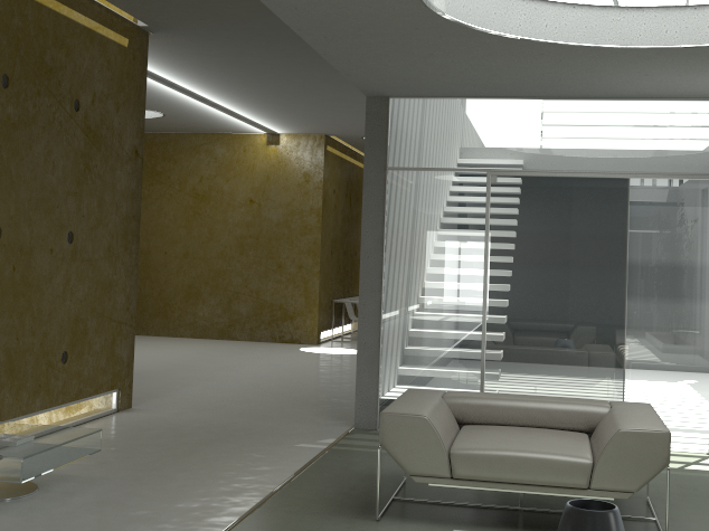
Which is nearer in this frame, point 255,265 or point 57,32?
point 57,32

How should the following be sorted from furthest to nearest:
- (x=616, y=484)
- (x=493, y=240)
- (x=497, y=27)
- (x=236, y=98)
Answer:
(x=236, y=98) > (x=493, y=240) > (x=497, y=27) > (x=616, y=484)

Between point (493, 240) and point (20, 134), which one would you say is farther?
point (493, 240)

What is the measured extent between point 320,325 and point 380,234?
7764 mm

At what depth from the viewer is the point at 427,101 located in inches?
314

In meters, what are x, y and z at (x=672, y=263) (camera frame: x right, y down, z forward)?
(2.43, -0.02, 7.56)

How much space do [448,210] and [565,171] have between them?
0.96 m

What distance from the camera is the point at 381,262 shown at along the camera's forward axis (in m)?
8.04

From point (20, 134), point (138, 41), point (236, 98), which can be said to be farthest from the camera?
point (236, 98)

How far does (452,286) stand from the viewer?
26.0 ft

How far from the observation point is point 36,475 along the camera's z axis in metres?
5.24

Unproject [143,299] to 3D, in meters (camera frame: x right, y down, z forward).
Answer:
(-3.40, 0.54, 16.06)

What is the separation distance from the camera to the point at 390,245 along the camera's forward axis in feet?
26.4

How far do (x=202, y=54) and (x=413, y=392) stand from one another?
4907 mm

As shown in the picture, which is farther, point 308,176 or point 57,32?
point 308,176

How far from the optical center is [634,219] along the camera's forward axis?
7618 millimetres

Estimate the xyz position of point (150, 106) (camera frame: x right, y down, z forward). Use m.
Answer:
(-2.74, -2.13, 13.23)

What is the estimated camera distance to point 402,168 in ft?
26.1

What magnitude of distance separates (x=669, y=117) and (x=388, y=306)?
104 inches

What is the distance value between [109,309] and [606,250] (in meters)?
4.03

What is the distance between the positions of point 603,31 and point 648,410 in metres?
2.23

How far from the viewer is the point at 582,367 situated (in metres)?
7.70

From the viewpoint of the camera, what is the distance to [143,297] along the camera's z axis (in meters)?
16.1
